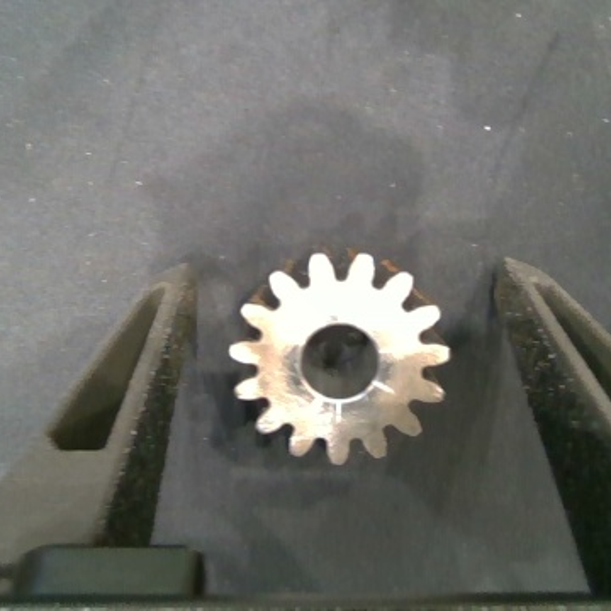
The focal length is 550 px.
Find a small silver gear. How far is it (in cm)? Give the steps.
Pixel: (343, 304)
Endpoints: (324, 255), (353, 438)
Size in pixels = sqrt((353 - 324)**2 + (438 - 255)**2) = 185 px
Real size ~ 3.5 cm
Distance = focal length * real size / size in pixels = 550 * 3.5 / 185 = 10.4 cm
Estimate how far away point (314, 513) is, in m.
0.14
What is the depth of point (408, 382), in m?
0.10
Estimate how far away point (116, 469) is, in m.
0.07
